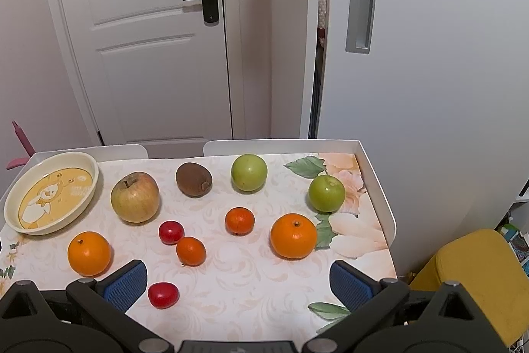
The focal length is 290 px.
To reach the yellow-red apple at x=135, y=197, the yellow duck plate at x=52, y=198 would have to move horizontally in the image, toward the right.
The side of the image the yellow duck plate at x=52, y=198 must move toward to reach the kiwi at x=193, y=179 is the right.
